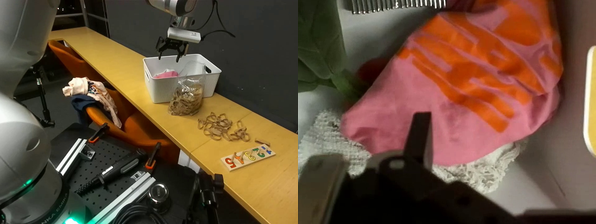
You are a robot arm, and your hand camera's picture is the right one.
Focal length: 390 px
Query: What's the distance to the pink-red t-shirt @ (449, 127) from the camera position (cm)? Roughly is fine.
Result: 31cm.
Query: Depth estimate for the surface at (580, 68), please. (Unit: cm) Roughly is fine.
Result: 31cm.
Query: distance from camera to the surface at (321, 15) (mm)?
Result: 294mm.
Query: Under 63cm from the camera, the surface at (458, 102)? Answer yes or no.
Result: Yes.
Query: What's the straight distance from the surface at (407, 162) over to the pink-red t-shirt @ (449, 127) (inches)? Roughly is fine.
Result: 8in.
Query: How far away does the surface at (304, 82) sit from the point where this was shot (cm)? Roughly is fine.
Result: 34cm.
